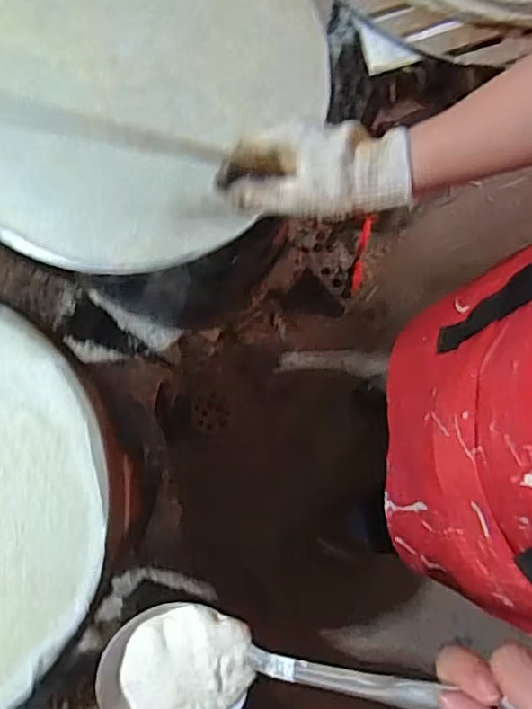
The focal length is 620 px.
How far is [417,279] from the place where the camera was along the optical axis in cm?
145.1

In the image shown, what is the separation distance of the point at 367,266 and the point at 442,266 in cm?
17.7

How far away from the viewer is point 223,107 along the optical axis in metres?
0.577

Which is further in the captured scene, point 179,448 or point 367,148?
point 179,448

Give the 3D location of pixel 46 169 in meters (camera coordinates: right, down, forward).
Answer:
(-0.210, -0.178, 0.572)

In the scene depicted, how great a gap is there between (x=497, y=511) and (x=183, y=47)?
0.512 metres

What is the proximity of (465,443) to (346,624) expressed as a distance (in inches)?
36.69

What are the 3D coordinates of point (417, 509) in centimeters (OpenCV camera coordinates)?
(18.0, 18.3, 76.9)

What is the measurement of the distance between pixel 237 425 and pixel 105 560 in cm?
82.7

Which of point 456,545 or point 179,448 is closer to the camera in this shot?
point 456,545

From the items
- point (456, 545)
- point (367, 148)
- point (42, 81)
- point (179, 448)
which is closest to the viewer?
point (367, 148)

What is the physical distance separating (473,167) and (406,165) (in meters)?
0.049

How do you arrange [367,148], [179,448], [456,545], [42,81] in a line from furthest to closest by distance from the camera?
[179,448] > [456,545] > [42,81] > [367,148]

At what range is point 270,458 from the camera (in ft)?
4.369

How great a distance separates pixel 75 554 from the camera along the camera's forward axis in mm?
522

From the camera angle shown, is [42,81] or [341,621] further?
[341,621]

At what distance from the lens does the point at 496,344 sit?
0.530 metres

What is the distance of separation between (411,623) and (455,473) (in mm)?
893

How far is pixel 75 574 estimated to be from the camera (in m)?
0.520

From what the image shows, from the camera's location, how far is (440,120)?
459mm

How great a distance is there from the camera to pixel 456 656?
0.324 meters

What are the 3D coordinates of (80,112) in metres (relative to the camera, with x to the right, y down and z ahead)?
(-0.178, -0.232, 0.571)

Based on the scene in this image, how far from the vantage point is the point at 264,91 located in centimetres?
58.2
